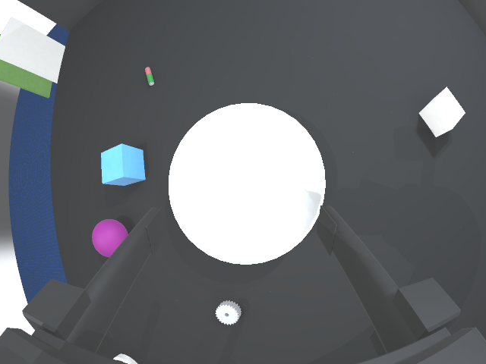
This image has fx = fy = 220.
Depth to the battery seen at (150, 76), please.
Roughly 35.1 centimetres.
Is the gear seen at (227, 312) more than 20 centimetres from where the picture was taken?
Yes.
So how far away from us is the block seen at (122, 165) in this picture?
Its depth is about 29.5 centimetres.
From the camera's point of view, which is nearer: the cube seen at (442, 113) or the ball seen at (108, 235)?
The cube.
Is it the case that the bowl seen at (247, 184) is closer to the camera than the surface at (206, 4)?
Yes.
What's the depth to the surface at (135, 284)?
Approximately 33.7 centimetres.
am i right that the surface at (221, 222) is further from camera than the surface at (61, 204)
No.
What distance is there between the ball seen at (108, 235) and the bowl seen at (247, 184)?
23.2 centimetres
